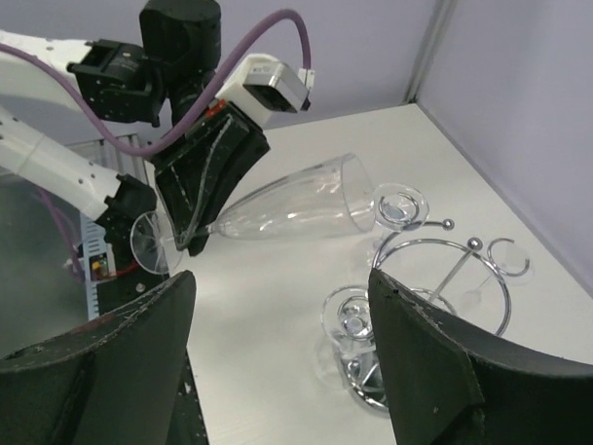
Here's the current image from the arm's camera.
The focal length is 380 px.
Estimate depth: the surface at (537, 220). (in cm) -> 79.6cm
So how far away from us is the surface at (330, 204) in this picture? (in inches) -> 10.8in
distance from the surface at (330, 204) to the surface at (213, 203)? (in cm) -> 11.5cm
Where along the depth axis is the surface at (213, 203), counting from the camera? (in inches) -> 13.2in
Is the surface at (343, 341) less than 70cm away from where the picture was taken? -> yes
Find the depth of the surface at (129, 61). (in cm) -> 37.5cm
